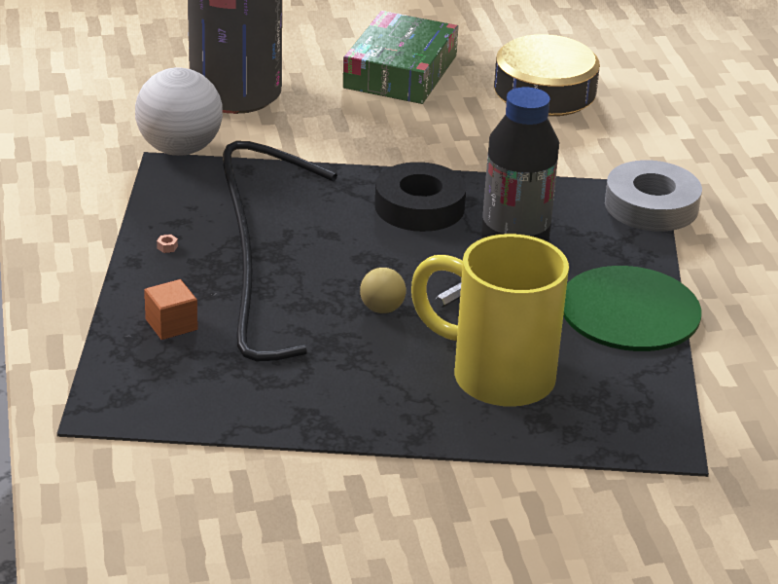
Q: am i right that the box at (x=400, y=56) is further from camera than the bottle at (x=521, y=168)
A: Yes.
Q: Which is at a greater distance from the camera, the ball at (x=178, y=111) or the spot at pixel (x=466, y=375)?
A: The ball at (x=178, y=111).
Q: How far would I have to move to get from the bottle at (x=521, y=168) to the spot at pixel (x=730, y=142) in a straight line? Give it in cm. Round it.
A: 26 cm.
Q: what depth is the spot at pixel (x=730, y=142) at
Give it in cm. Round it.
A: 149 cm.
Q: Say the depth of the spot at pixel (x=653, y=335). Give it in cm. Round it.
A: 126 cm.
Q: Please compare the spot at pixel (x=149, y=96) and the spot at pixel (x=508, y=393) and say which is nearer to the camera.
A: The spot at pixel (x=508, y=393).
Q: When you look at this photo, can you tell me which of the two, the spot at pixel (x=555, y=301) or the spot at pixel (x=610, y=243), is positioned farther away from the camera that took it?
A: The spot at pixel (x=610, y=243).
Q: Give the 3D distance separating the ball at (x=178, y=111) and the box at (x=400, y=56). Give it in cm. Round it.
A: 22 cm.
